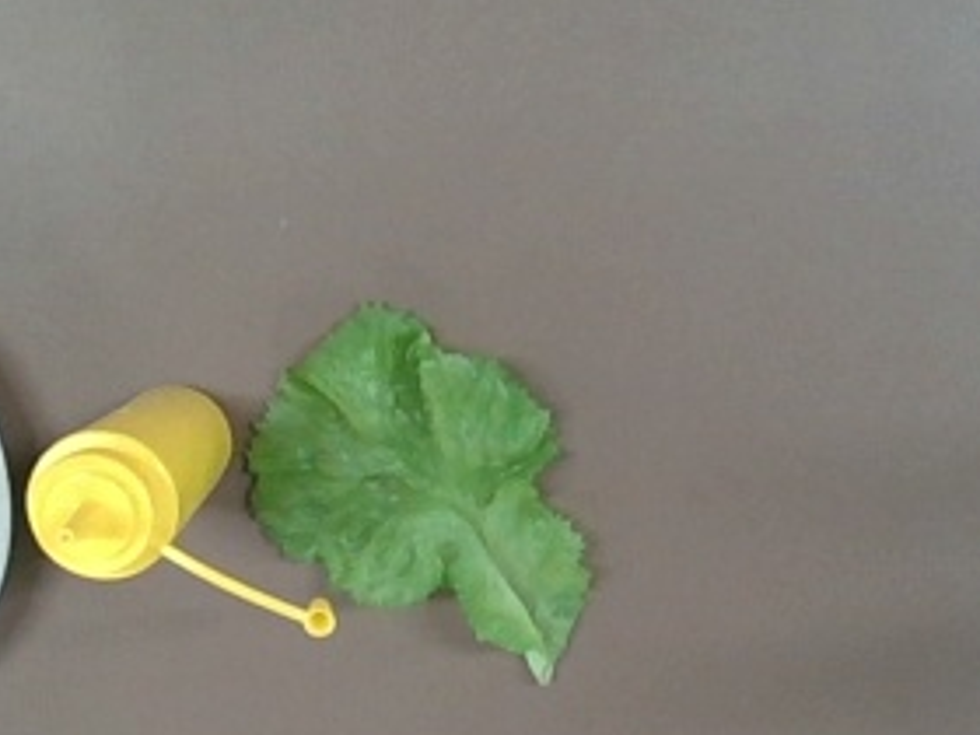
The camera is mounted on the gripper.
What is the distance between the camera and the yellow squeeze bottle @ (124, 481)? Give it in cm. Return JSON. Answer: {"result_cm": 41.1}
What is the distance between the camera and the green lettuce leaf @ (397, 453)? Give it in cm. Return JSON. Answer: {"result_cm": 54.5}
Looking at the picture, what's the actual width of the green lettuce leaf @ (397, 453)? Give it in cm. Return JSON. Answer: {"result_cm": 14.4}
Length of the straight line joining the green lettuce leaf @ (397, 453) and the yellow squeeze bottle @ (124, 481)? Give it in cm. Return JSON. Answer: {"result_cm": 15.8}
